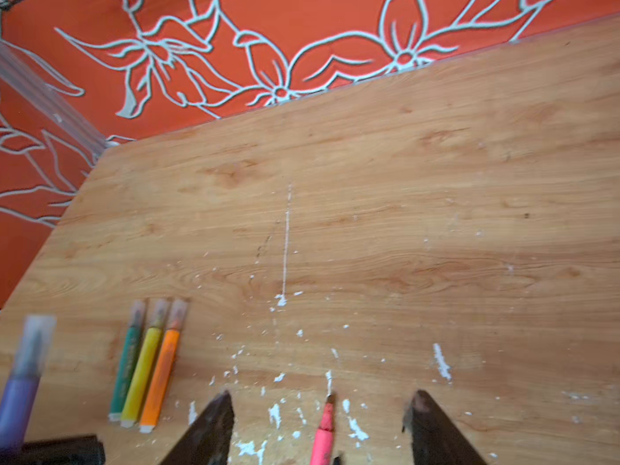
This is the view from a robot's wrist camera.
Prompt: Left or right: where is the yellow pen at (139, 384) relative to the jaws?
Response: Left.

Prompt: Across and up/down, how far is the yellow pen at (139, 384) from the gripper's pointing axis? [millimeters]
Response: Left 204 millimeters; down 203 millimeters.

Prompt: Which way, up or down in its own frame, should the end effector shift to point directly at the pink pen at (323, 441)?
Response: Down.

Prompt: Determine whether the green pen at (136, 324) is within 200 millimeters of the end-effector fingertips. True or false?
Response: False.

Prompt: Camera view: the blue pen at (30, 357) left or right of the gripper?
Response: Left.

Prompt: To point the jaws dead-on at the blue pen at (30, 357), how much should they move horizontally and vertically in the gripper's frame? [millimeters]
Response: Left 183 millimeters; down 61 millimeters.

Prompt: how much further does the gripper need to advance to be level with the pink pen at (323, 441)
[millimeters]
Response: 86 millimeters.

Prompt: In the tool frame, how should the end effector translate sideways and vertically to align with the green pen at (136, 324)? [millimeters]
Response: Left 239 millimeters; down 181 millimeters.

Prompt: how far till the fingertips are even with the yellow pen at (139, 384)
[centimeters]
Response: 17.0 centimeters.

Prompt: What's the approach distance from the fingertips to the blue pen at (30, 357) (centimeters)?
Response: 7.6 centimeters.

